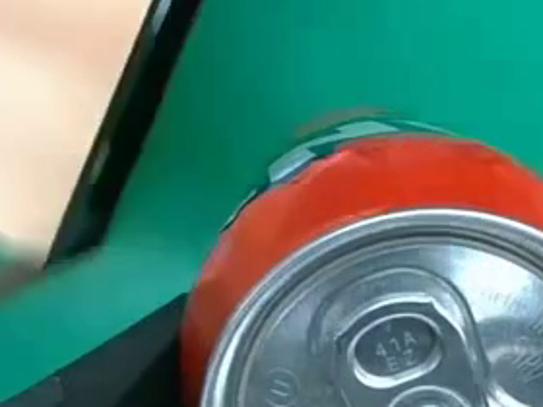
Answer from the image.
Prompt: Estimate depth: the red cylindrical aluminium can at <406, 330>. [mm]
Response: 75 millimeters.

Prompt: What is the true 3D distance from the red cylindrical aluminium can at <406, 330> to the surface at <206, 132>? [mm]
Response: 173 millimeters.

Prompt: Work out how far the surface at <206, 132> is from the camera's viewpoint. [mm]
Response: 238 millimeters.

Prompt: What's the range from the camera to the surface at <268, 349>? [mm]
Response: 75 millimeters.

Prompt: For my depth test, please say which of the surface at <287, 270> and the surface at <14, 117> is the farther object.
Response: The surface at <14, 117>.

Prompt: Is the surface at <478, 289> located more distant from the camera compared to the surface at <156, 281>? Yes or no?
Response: No.

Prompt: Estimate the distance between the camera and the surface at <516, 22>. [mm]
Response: 231 millimeters.

